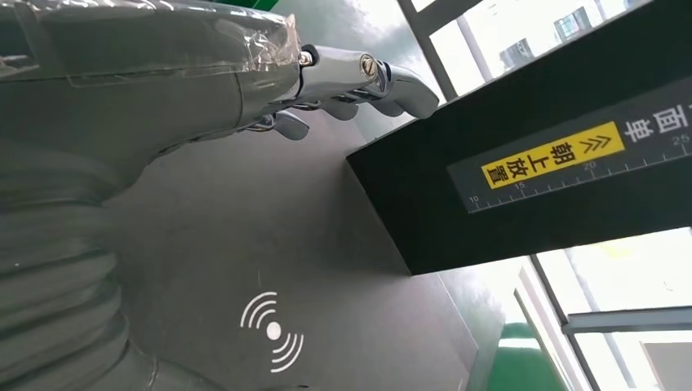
Looking at this photo, what's the depth of the point at (117, 211)? Roughly is fine. Tell me briefly.

Approximately 192 mm.

